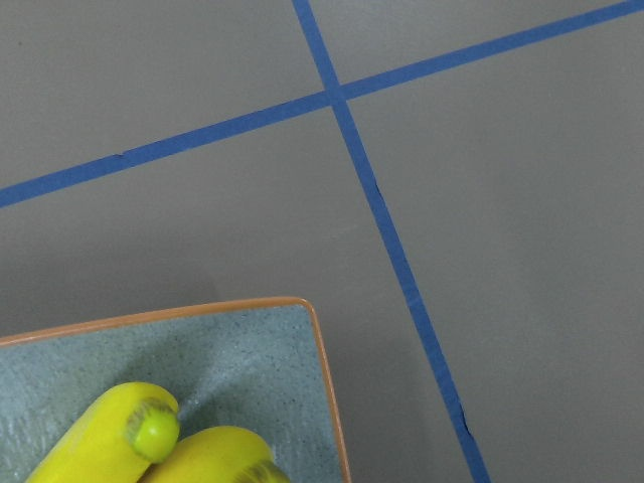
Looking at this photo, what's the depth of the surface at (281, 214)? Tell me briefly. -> That's 0.282m.
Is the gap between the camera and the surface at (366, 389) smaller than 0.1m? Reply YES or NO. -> NO.
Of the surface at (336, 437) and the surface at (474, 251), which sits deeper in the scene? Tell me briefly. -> The surface at (474, 251) is the more distant one.
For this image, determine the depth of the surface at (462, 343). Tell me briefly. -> The surface at (462, 343) sits about 0.292m away.
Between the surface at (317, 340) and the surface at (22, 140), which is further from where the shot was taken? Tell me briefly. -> The more distant is the surface at (22, 140).
